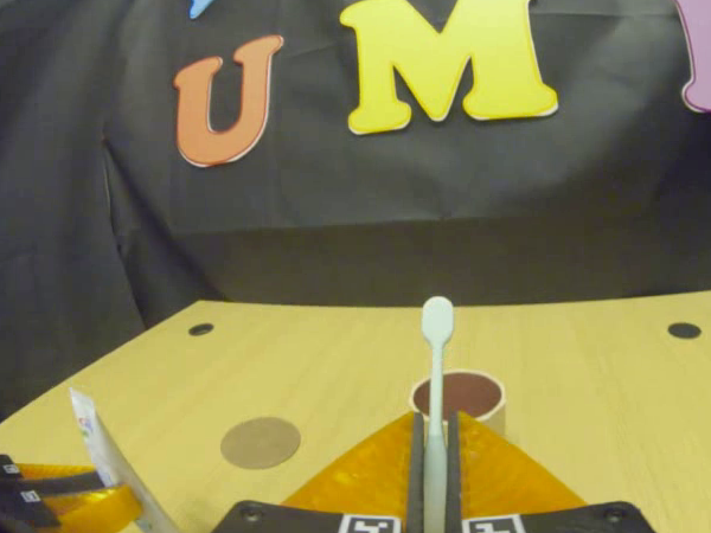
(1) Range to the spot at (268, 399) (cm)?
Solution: 45.4 centimetres
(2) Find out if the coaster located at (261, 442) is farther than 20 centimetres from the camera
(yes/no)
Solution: Yes
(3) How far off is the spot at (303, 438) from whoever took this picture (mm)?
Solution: 373 millimetres
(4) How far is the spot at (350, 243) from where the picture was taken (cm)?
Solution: 66.9 centimetres
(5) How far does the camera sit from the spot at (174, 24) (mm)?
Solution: 710 millimetres
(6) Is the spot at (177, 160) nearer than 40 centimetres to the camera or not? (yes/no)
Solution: No
